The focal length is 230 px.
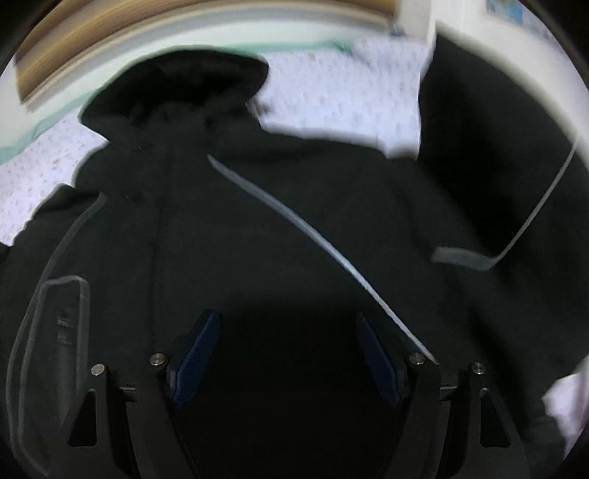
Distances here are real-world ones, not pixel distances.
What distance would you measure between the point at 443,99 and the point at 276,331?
190mm

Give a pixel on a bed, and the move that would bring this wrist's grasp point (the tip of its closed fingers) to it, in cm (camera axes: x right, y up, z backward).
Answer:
(331, 95), offset (7.3, 31.1, -19.7)

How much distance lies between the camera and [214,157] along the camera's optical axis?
0.180 meters

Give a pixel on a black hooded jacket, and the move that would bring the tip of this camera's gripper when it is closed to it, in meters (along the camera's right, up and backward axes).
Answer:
(257, 228), offset (-0.021, 0.050, -0.017)

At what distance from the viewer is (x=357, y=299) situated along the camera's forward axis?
0.127 metres

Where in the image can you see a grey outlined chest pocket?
[56,331]

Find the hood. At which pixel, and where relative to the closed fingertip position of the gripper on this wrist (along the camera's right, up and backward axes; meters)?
(176, 87), offset (-0.160, 0.264, -0.096)

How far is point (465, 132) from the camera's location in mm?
103

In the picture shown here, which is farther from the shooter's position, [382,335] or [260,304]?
[260,304]

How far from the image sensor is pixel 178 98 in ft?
0.788

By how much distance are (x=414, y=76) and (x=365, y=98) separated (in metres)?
0.223

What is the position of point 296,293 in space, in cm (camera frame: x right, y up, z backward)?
(0.4, -2.4, -12.8)

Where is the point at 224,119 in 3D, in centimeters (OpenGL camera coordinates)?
(-7.0, 14.1, -20.5)

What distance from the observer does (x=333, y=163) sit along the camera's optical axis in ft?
0.625

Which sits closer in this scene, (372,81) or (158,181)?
(158,181)

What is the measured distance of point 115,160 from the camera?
0.551 feet

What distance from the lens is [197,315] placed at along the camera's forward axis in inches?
4.50

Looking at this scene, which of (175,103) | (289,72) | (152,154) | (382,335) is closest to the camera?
(382,335)

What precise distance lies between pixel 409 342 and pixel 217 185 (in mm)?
174

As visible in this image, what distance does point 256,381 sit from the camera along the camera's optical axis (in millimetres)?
104

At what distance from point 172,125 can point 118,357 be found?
0.216 metres
